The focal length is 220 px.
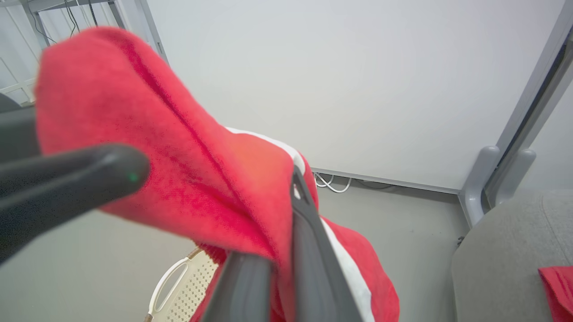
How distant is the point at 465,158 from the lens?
0.569m

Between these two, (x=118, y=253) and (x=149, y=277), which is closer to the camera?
(x=149, y=277)

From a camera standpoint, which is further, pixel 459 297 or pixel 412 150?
pixel 412 150

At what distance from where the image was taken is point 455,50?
1.444ft

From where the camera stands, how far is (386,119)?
58.0 centimetres

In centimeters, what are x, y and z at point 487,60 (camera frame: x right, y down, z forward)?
(42.2, -20.5, 43.0)

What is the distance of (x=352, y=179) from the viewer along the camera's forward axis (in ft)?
2.681

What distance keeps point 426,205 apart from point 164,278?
74.9 centimetres

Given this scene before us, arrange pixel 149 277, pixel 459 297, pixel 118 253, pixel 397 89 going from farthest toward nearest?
pixel 118 253, pixel 149 277, pixel 397 89, pixel 459 297

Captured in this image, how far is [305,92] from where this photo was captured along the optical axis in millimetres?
616

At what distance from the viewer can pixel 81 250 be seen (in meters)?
0.680

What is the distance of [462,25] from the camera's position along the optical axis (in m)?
0.412

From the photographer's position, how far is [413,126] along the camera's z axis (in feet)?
1.861

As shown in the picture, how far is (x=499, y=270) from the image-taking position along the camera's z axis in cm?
28.2

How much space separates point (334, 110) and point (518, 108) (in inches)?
16.30

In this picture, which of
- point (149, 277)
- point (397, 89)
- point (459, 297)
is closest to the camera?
point (459, 297)

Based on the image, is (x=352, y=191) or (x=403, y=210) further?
(x=352, y=191)

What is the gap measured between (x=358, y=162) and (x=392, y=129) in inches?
5.95

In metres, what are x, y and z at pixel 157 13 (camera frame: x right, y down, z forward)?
(-0.375, -0.430, 0.625)

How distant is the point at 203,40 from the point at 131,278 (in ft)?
2.320

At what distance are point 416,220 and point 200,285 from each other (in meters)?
0.627

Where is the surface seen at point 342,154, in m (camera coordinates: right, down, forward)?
(0.185, -0.014, 0.699)

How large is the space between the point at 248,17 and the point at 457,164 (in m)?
0.683
